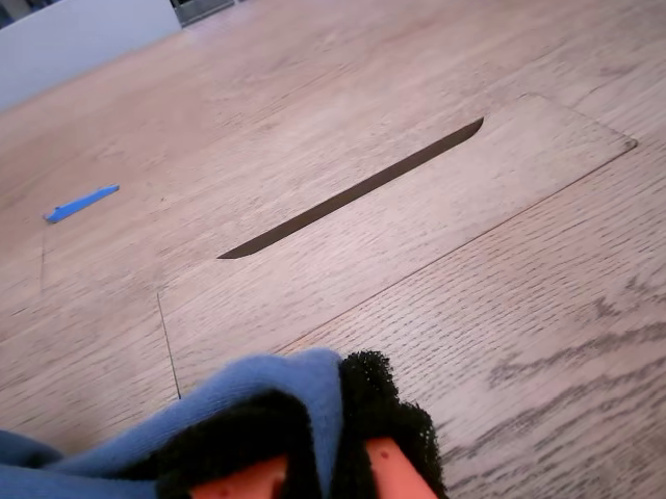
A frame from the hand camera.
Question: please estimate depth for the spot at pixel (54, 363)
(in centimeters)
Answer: It's 21.3 cm away.

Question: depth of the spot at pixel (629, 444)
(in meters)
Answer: Depth: 0.130 m.

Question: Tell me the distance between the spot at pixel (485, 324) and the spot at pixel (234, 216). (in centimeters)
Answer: Estimated: 17.6 cm.

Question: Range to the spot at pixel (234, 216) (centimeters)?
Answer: The spot at pixel (234, 216) sits about 26.1 cm away.

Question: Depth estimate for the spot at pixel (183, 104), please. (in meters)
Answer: Approximately 0.394 m.

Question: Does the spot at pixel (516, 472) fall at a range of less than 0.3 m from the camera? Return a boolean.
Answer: true

